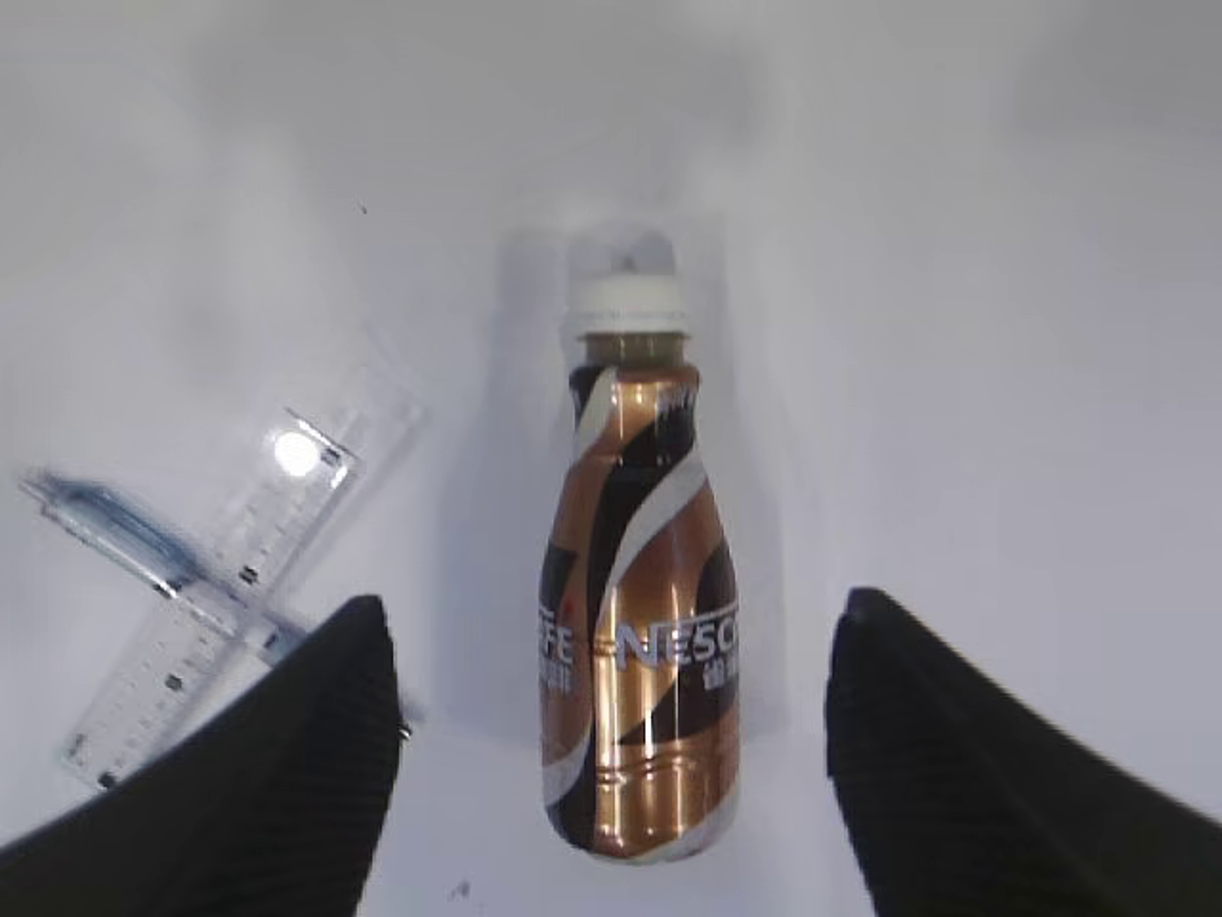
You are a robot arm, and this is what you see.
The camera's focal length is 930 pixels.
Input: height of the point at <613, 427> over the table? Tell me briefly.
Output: The point at <613, 427> is 1.7 inches above the table.
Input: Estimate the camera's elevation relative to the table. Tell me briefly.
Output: The lens's height over the table is 11.5 inches.
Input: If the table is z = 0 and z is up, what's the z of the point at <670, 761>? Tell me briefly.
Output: Measured up from the table, the point at <670, 761> is at 2.3 inches.
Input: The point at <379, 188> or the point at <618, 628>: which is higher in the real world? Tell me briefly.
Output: Of the point at <379, 188> and the point at <618, 628>, the point at <618, 628> is higher.
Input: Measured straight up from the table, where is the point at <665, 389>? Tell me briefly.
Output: The point at <665, 389> is 1.5 inches above the table.
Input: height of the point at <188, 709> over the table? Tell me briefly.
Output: Relative to the table, the height of the point at <188, 709> is 0.0 inches.
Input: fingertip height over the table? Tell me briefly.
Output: The fingertips are 6.9 inches off the table.
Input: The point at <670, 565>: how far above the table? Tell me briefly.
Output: The point at <670, 565> is 2.0 inches above the table.
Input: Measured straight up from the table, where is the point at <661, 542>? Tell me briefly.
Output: Measured up from the table, the point at <661, 542> is at 2.0 inches.
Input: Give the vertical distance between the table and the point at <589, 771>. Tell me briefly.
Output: Relative to the table, the height of the point at <589, 771> is 2.2 inches.
